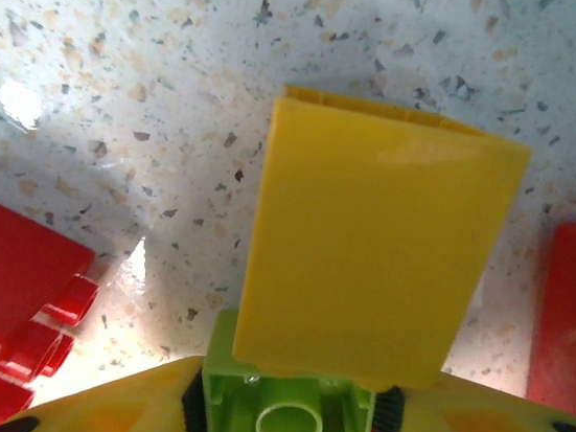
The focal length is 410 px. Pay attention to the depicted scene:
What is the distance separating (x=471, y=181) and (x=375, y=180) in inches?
0.46

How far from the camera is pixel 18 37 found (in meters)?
0.073

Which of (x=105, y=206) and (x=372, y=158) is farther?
(x=105, y=206)

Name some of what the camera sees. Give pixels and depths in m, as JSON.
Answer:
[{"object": "lime green lego", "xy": [288, 429], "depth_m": 0.081}]

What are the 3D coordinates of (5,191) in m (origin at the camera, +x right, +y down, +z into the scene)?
(-0.058, -0.005, 0.083)

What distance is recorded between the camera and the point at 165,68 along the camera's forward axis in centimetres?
7.5

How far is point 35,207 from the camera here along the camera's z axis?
8.4cm

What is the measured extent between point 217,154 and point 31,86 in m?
0.036

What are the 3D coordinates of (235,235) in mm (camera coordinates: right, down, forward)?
(-11, 4, 87)

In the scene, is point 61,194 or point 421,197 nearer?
point 421,197

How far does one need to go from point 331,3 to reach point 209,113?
2.9 centimetres

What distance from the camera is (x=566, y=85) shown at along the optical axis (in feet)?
0.249

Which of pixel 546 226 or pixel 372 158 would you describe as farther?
pixel 546 226

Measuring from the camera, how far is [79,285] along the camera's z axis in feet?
0.264

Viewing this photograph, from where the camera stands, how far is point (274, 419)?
0.081 metres

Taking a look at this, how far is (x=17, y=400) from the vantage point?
0.074m

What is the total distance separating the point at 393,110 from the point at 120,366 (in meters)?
0.086

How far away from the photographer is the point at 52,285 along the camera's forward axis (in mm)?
74
